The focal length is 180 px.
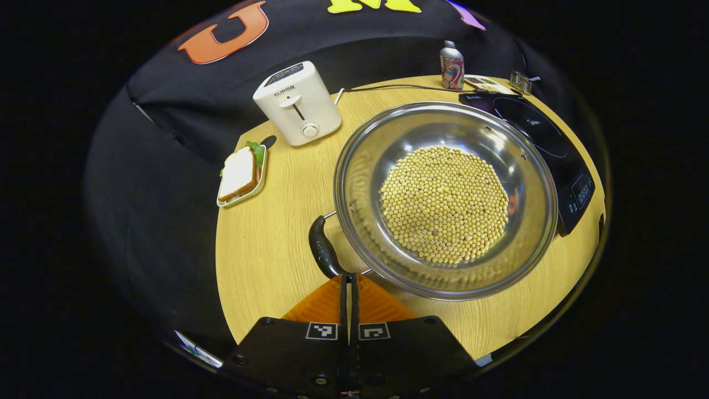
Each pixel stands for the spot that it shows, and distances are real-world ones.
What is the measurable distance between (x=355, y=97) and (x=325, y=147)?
21.1 centimetres

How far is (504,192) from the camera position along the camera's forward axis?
17.6 cm

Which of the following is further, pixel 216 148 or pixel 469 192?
pixel 216 148

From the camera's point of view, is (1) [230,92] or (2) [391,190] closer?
(2) [391,190]

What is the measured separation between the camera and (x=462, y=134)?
0.206 meters

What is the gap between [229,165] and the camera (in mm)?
323

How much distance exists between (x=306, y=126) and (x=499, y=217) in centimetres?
34.1

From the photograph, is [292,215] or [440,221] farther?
[292,215]

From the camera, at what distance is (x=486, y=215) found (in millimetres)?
176

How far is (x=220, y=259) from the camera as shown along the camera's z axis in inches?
10.42

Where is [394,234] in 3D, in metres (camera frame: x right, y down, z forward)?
(0.047, 0.041, 0.201)

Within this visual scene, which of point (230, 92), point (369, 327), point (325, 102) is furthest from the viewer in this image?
point (230, 92)

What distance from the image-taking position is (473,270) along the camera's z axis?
144 millimetres

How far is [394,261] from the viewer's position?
16.6 cm

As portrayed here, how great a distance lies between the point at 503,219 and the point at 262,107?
1.310 feet

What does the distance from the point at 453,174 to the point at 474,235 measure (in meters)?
0.098

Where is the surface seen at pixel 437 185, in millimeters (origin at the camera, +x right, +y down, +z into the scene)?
(111, -26, 214)

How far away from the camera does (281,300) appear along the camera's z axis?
0.203 metres

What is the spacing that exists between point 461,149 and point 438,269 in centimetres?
19.2

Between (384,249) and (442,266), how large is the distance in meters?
0.069

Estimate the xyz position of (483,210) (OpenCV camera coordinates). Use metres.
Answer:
(0.164, 0.010, 0.180)

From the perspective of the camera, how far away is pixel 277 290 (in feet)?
0.694

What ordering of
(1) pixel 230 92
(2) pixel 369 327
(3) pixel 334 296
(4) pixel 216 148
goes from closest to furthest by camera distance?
(2) pixel 369 327 < (3) pixel 334 296 < (1) pixel 230 92 < (4) pixel 216 148
